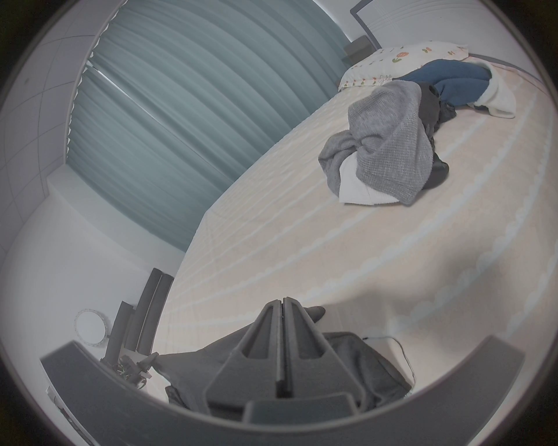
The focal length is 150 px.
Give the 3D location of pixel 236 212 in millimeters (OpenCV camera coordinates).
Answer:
(-196, -49, 685)

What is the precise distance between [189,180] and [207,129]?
24.53 inches

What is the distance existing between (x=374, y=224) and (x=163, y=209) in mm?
2334

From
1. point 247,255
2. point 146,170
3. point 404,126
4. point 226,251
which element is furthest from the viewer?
point 146,170

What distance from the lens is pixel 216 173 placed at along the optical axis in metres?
1.467

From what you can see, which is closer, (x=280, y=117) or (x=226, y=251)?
(x=226, y=251)

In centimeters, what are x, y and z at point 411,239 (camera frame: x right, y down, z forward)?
(16.1, 2.0, 14.6)

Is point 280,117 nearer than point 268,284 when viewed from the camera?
No

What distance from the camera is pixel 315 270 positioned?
221 millimetres

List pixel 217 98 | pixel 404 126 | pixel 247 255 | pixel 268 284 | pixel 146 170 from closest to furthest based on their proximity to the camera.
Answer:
pixel 404 126, pixel 268 284, pixel 247 255, pixel 217 98, pixel 146 170

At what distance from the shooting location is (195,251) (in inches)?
33.08

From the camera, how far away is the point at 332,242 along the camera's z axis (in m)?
0.229

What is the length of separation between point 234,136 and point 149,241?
6.775 feet

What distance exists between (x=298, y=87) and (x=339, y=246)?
4.526ft

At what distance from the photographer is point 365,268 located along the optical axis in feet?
0.561

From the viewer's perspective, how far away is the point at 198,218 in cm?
188.9

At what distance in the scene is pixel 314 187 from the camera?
0.350 meters

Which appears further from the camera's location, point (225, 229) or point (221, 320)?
point (225, 229)

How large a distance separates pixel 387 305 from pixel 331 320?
0.069m

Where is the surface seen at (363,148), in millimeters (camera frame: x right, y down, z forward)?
(117, -103, 178)

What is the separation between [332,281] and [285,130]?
53.34 inches

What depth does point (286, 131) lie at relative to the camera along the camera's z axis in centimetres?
121.1

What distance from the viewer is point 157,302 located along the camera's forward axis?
1561 mm
